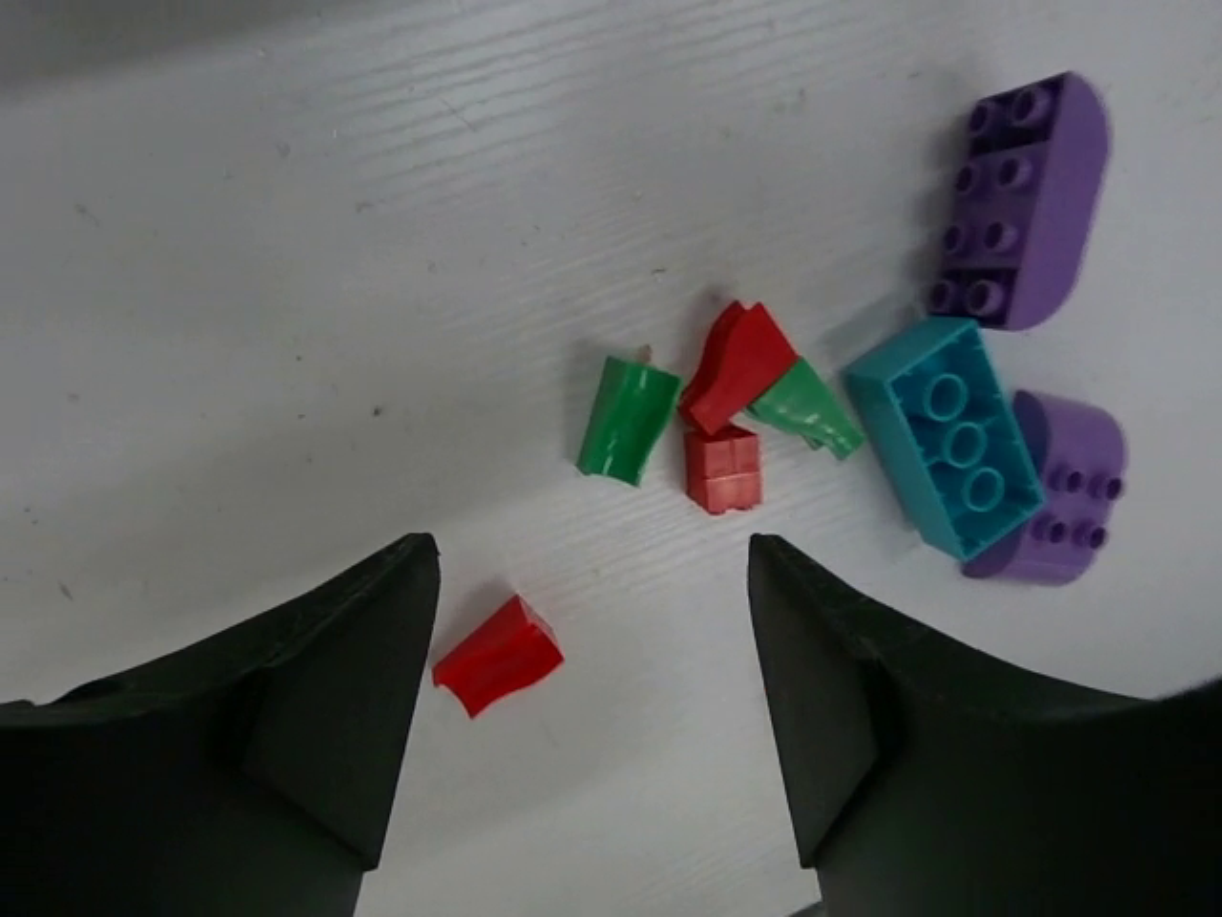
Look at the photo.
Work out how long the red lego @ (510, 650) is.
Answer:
33 mm.
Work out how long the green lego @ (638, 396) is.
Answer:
31 mm.
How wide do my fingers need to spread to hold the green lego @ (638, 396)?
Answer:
19 mm.
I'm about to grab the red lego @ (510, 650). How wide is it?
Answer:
20 mm.
